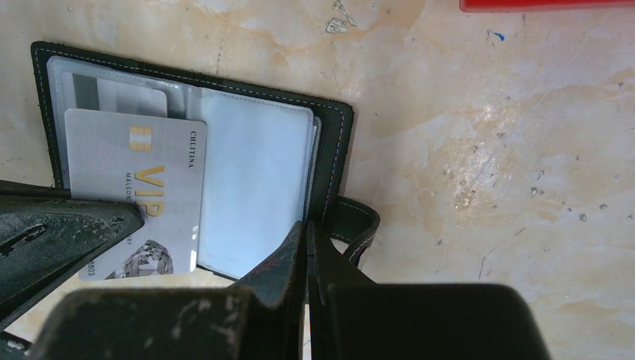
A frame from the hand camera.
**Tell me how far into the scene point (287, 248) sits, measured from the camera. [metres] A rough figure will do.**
It's 0.11 m away.

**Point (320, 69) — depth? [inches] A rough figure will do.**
5 in or so.

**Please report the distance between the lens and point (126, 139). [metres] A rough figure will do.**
The depth is 0.14 m.

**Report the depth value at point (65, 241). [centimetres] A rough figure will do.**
Estimated at 14 cm.

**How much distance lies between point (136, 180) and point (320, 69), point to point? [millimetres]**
Close to 97 mm.

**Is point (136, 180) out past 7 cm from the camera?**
yes

